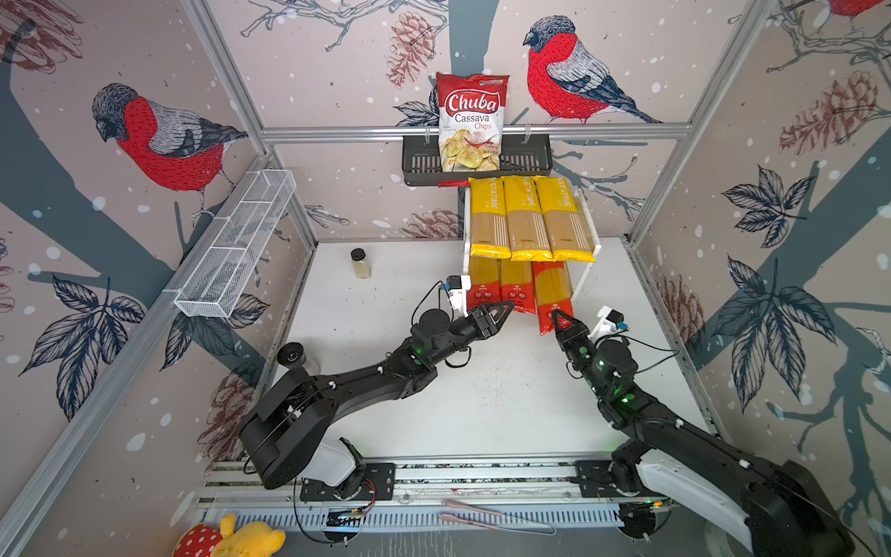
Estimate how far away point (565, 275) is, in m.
0.932
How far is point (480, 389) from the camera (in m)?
0.885
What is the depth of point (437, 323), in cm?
60.9
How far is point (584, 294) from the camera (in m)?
1.083
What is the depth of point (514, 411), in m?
0.850
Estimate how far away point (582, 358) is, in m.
0.698
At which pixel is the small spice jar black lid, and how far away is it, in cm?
(362, 268), 108.9 cm
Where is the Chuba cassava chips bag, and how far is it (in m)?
(465, 147), 0.890 m
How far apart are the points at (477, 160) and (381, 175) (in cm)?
36.0
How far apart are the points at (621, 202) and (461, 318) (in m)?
0.800
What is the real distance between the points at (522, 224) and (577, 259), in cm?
14.6
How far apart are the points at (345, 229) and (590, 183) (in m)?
0.871
